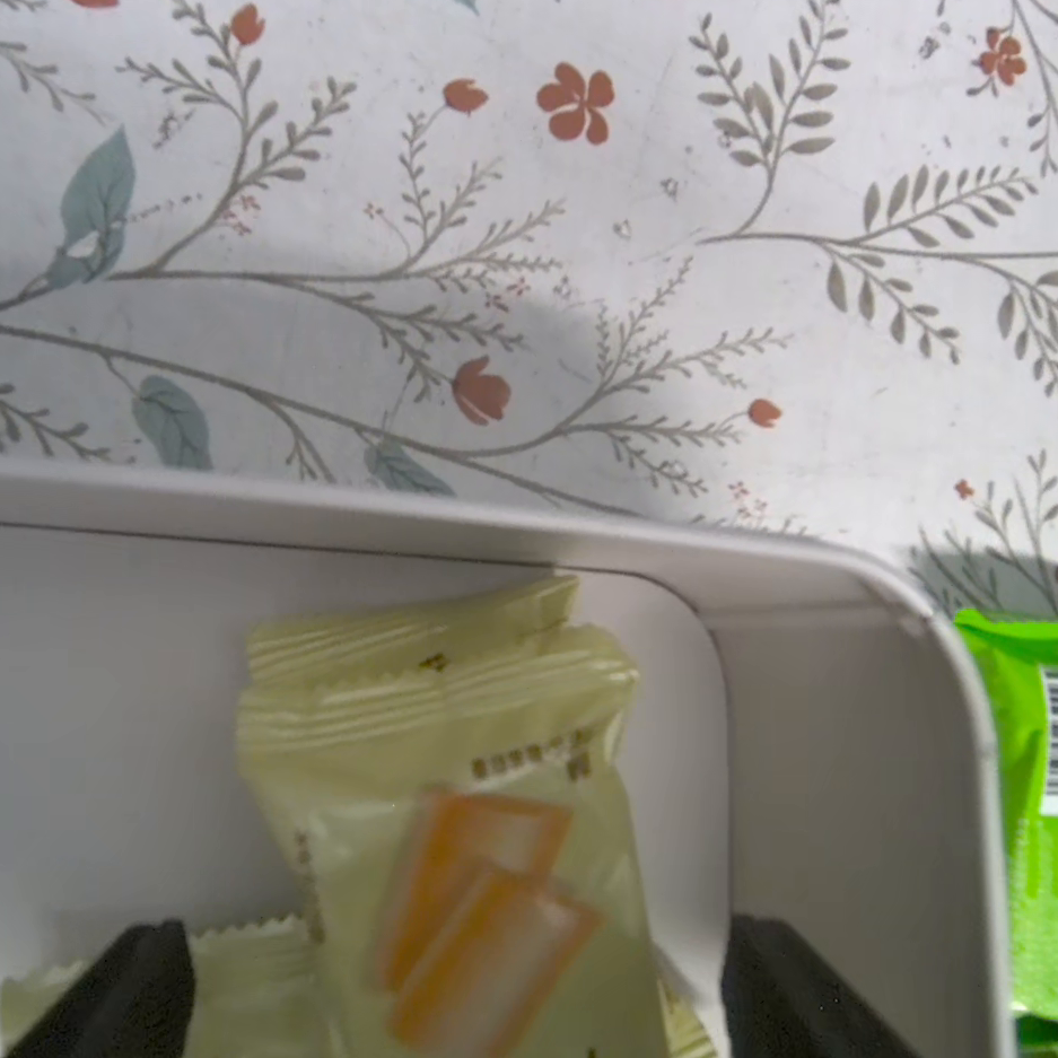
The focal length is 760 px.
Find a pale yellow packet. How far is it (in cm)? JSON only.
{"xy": [443, 797], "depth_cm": 9.8}
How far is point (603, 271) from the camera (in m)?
0.148
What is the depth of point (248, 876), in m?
0.121
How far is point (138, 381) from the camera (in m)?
0.129
